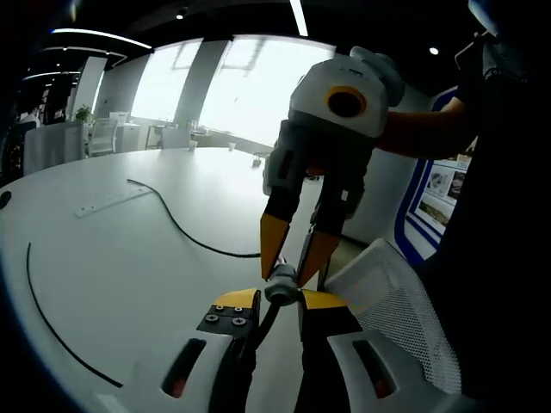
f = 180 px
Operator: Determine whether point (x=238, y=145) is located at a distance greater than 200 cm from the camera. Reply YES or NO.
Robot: YES.
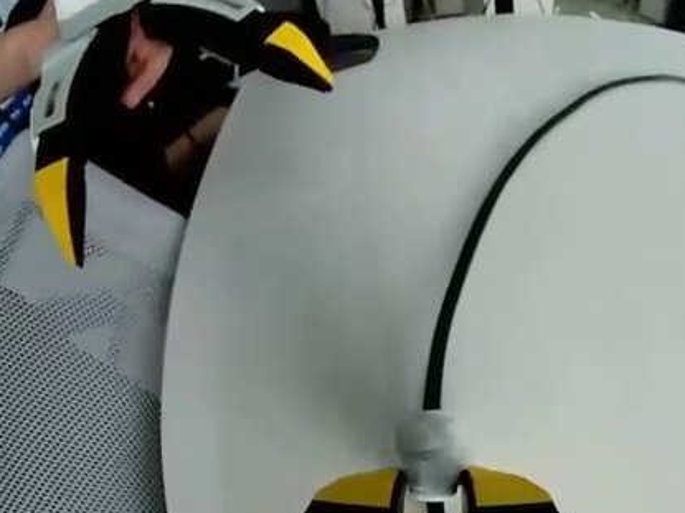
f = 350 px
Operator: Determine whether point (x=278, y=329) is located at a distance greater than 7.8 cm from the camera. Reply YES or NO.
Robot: YES.
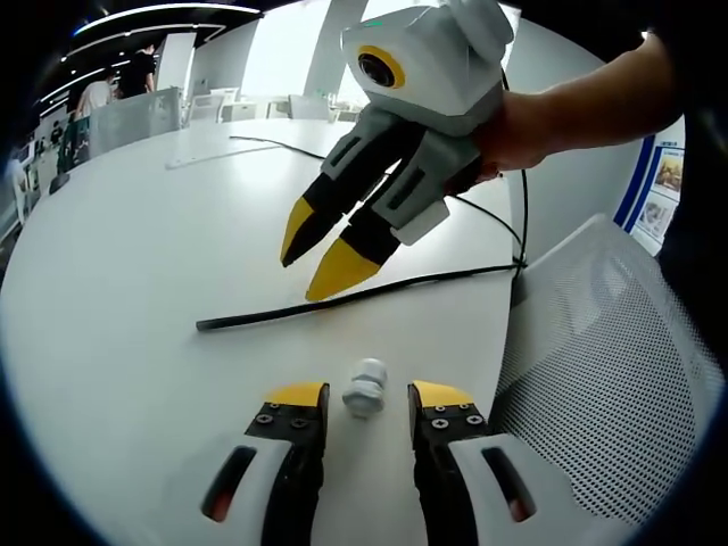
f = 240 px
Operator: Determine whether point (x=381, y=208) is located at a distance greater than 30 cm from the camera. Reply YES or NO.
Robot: NO.
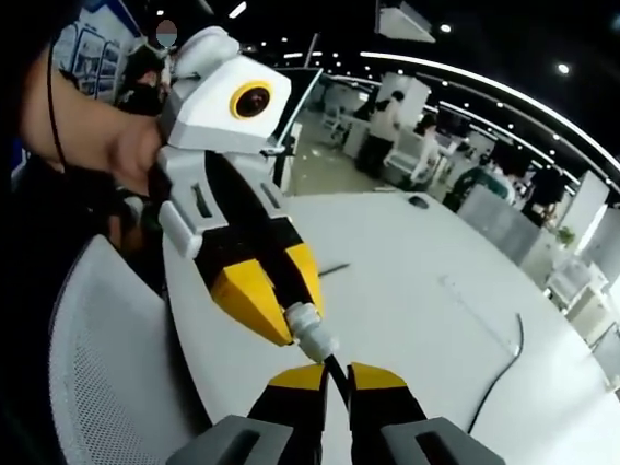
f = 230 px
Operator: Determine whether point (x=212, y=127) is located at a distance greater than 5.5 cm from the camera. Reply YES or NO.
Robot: YES.
